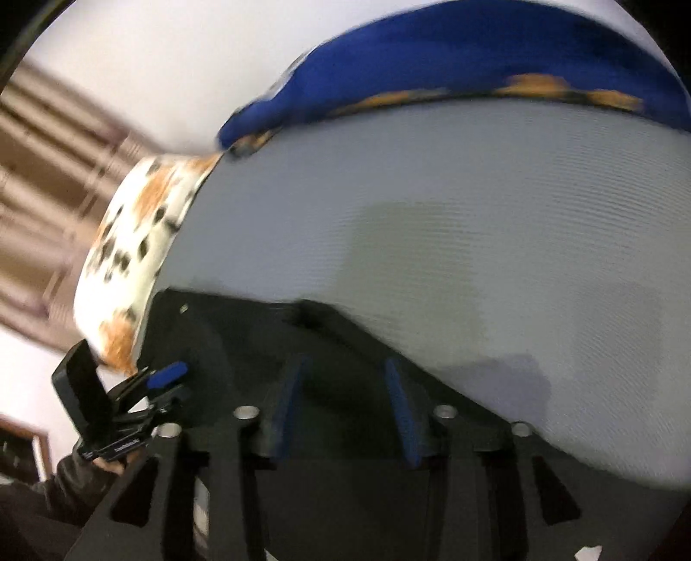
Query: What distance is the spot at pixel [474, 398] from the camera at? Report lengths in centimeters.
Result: roughly 15.1 cm
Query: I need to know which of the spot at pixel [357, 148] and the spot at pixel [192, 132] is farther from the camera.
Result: the spot at pixel [192, 132]
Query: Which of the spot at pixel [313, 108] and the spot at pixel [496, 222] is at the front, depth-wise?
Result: the spot at pixel [496, 222]
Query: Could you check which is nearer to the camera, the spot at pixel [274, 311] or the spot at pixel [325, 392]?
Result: the spot at pixel [325, 392]
